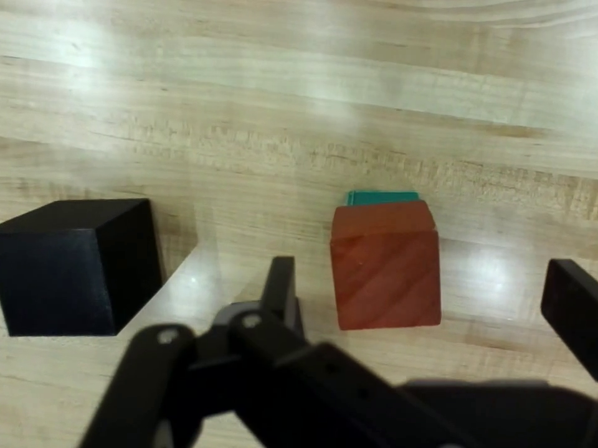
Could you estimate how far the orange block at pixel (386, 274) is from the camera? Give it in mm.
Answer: 204 mm
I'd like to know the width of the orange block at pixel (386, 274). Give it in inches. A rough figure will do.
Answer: 2 in
